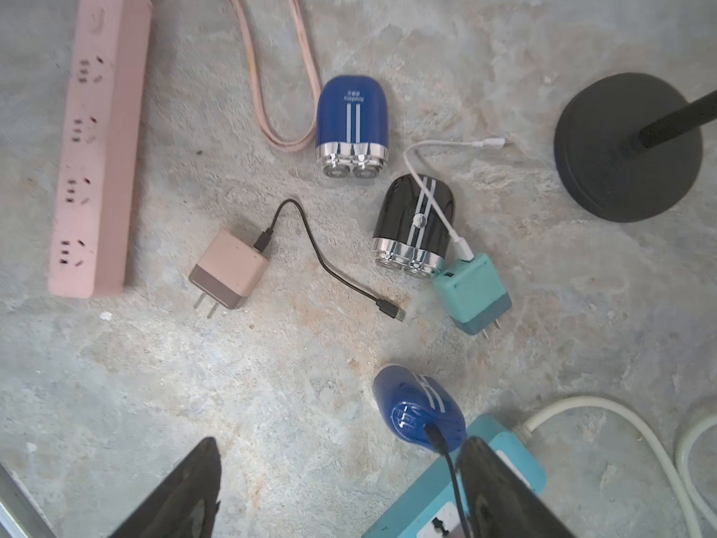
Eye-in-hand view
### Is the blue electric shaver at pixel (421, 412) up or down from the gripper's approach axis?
down

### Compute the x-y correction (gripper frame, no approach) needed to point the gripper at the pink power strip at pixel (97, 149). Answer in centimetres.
17.8 centimetres left / 5.4 centimetres up

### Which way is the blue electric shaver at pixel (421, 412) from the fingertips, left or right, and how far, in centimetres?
4.9 centimetres right

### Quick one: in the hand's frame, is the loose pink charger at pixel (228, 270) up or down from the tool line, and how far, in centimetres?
2.2 centimetres down

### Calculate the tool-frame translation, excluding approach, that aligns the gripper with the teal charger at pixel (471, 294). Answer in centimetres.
9.5 centimetres right / 3.4 centimetres down

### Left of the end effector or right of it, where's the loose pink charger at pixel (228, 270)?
left

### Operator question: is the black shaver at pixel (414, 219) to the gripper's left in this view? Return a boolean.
false

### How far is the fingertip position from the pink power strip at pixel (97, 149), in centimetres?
approx. 26.0 centimetres

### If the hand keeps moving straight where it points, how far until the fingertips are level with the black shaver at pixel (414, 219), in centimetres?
approx. 16.7 centimetres

